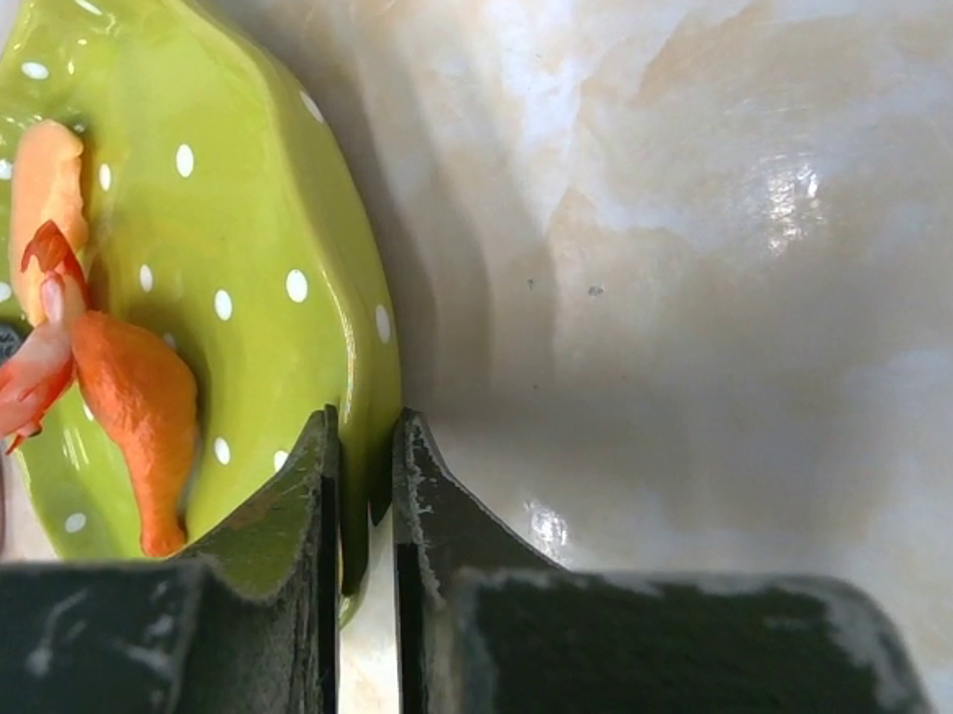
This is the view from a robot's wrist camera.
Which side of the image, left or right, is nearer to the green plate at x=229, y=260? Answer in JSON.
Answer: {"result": "left"}
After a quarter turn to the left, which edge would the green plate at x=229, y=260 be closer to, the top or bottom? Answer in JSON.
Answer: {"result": "bottom"}
